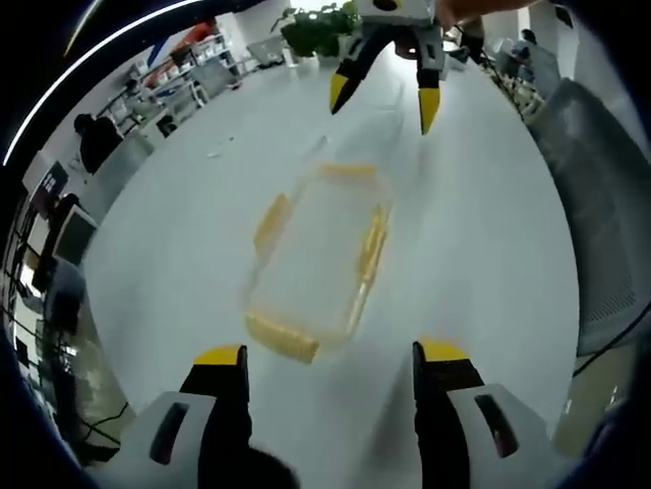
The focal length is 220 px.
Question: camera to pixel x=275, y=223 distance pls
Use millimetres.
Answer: The distance between the lens and pixel x=275, y=223 is 222 millimetres.

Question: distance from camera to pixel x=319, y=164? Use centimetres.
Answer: Pixel x=319, y=164 sits 26.2 centimetres from the camera.

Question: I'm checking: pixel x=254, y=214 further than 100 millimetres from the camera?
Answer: yep

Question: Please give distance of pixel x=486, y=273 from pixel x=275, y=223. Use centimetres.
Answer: The distance of pixel x=486, y=273 from pixel x=275, y=223 is about 21.3 centimetres.

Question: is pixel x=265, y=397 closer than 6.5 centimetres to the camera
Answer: nope

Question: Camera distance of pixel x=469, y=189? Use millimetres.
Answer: Measured from the camera, pixel x=469, y=189 is 199 millimetres away.

